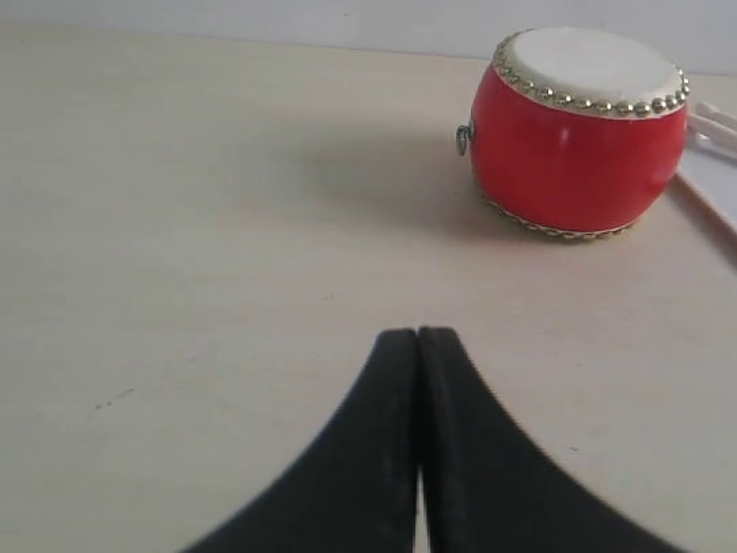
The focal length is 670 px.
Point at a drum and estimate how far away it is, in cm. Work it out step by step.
Position in the image: (573, 131)
Edge pixels: (479, 85), (671, 176)
Span in the image = sqrt((671 - 479)**2 + (176 - 85)**2) = 212 px
True span ~ 13.1 cm
Distance from the camera = focal length * true span / span in the image = 670 * 13.1 / 212 = 41.4 cm
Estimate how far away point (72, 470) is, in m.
0.281
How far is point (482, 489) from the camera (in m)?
0.070
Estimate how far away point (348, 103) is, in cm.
57.2
